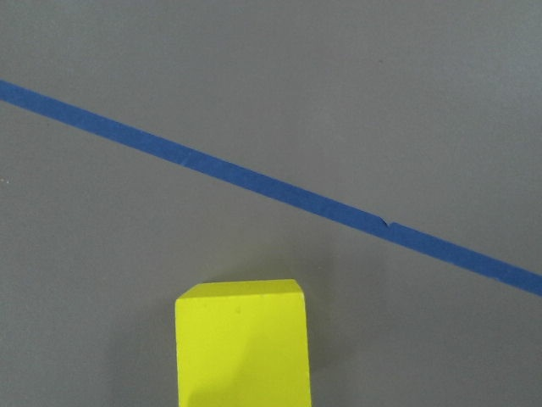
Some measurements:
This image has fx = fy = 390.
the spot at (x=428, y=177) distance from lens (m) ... 0.204
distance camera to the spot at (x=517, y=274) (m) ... 0.201
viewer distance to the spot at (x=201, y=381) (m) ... 0.148
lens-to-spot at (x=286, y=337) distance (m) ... 0.150
